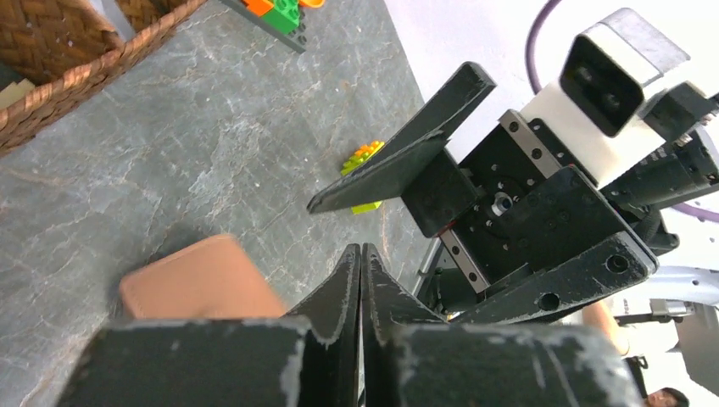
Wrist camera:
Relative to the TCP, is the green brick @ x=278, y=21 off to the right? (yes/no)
No
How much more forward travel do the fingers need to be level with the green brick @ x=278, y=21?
Roughly 269 millimeters ahead of the tips.
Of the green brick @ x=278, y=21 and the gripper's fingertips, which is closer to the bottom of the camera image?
The gripper's fingertips are closer to the bottom edge than the green brick @ x=278, y=21.
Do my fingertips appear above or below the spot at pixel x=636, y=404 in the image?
In the image, the fingertips are above the spot at pixel x=636, y=404.
